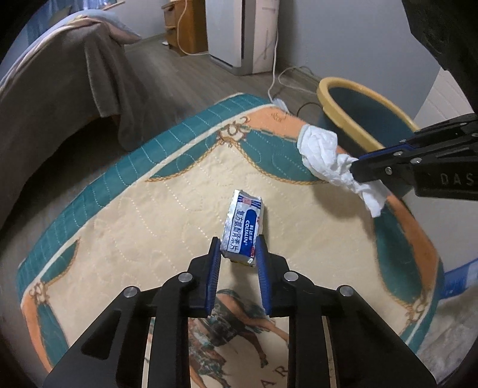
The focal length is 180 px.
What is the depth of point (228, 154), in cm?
18.7
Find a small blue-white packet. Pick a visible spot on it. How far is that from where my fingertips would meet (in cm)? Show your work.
Where the fingertips would meet: at (239, 245), depth ≈ 13.1 cm
Small blue-white packet: at (243, 226), depth ≈ 13.0 cm
Forward = object depth - fingertip depth = 13.0 - 13.1 = -0.1 cm
Right of the fingertips ≈ 0.3 cm
Down from the fingertips ≈ -1.3 cm
Total distance = √(forward² + right² + down²) = √((-0.1)² + 0.3² + (-1.3)²) = 1.3 cm
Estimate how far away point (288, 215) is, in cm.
15.9
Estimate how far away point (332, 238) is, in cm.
14.6
